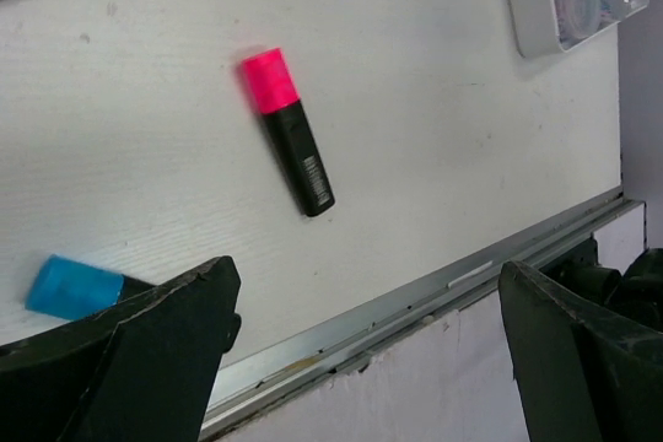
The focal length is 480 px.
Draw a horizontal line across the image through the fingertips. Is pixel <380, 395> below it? Yes.
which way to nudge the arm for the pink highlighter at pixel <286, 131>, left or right Confirmed: left.
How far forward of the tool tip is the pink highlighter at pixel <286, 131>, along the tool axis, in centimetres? The pink highlighter at pixel <286, 131>: 14.0 centimetres.
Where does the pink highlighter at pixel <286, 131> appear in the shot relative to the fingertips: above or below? The pink highlighter at pixel <286, 131> appears above the fingertips in the shot.
